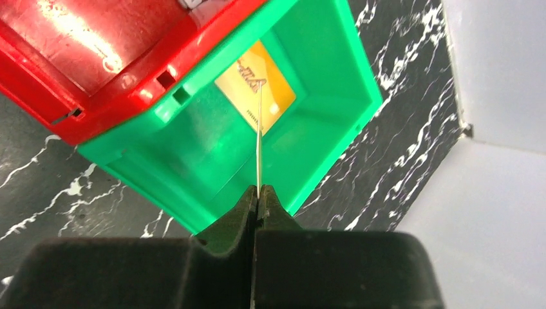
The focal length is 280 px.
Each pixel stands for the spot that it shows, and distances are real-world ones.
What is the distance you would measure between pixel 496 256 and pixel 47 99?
551mm

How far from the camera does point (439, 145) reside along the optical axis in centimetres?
49.0

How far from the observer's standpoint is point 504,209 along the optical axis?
449 millimetres

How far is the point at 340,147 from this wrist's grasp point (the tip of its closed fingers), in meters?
0.091

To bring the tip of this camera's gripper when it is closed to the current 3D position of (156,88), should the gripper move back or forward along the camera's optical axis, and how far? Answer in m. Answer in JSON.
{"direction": "back", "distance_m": 0.023}

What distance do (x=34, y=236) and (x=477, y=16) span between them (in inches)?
21.67

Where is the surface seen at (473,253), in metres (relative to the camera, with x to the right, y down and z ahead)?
(0.310, 0.149, 0.428)

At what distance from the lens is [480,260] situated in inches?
16.45

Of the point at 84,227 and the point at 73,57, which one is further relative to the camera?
the point at 84,227

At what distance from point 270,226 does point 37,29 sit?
174mm

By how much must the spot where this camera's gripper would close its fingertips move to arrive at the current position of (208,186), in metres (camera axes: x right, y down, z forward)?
(-0.048, 0.007, 0.090)

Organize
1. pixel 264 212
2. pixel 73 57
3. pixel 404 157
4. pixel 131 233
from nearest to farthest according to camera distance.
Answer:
pixel 264 212 → pixel 73 57 → pixel 131 233 → pixel 404 157

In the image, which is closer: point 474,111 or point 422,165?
point 422,165

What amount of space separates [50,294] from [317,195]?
12.36 inches

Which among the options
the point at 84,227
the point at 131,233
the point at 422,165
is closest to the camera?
the point at 84,227

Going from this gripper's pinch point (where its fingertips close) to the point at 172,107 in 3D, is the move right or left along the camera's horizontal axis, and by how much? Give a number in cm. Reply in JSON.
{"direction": "left", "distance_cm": 4.0}

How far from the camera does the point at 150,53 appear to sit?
17.2 cm

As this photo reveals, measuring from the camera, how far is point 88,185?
0.191 m

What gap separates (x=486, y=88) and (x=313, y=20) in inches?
16.49

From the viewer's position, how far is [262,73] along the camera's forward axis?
239 mm

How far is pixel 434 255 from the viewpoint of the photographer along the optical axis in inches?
17.84

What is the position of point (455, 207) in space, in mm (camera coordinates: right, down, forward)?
(322, 89, 488)

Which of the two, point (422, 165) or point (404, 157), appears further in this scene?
point (422, 165)

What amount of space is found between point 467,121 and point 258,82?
48.6 cm

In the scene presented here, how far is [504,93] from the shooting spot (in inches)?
17.52

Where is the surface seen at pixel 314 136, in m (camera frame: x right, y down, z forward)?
(0.034, -0.017, 0.231)

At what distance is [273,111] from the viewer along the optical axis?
0.257 metres
